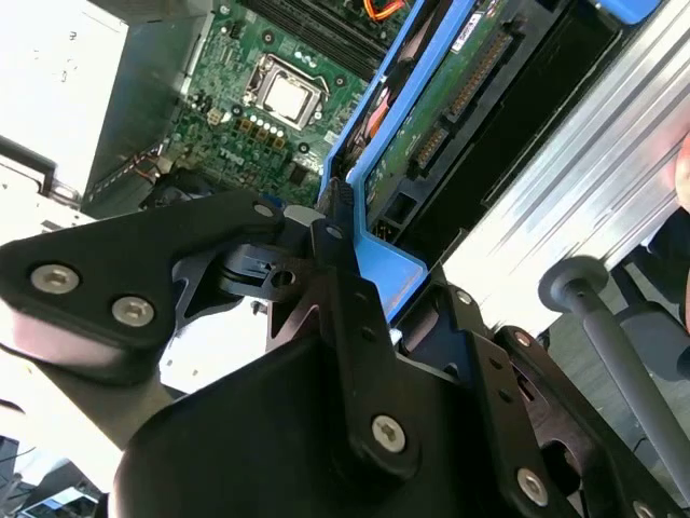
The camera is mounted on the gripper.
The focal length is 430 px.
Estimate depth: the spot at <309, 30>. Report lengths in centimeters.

37.4 cm.

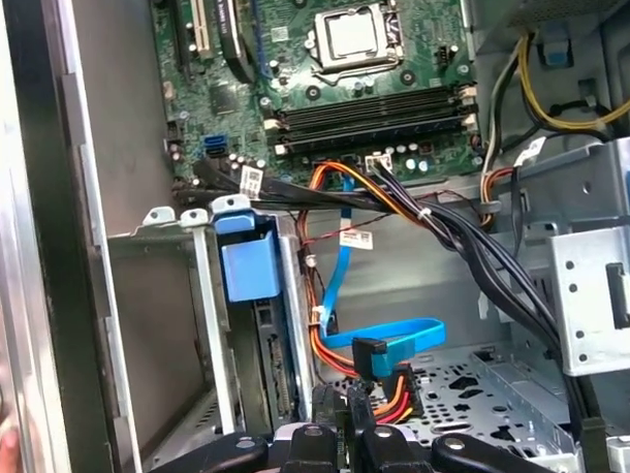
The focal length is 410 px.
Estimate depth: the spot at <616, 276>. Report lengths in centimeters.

17.3 cm.

